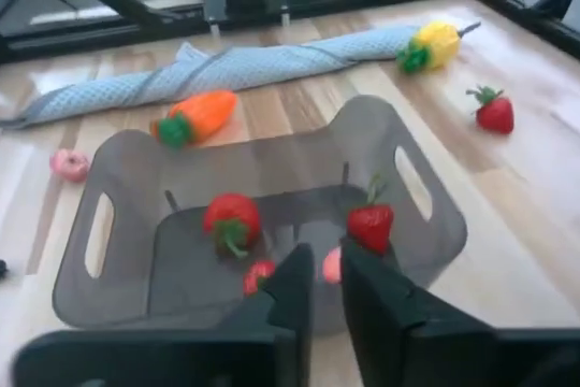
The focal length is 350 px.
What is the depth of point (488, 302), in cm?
22.3
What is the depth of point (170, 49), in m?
0.487
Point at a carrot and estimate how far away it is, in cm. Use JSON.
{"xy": [200, 114], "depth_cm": 33.2}
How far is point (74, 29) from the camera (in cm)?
51.3
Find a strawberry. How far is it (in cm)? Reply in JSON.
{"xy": [493, 113], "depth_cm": 32.2}
